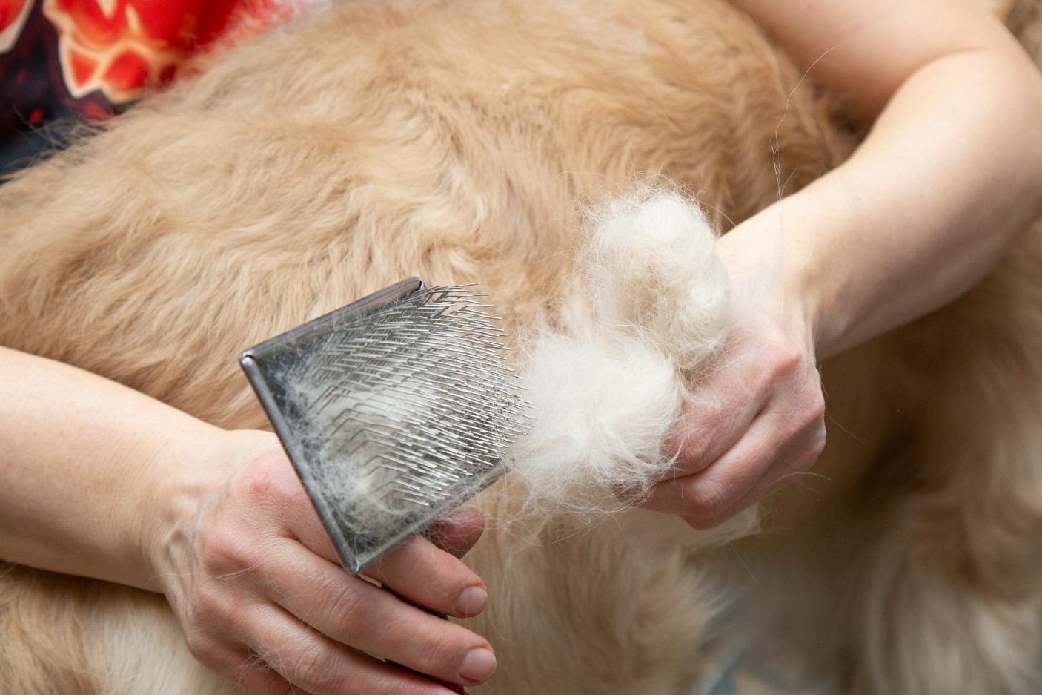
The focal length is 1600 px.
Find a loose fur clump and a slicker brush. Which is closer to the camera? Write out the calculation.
Loose fur clump: at (624, 351), depth ≈ 55.0 cm
Slicker brush: at (395, 441), depth ≈ 48.2 cm
Depths: 48.2 < 55.0
Answer: slicker brush
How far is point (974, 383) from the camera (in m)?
0.81
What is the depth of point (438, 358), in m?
0.51
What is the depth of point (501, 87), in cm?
65.8
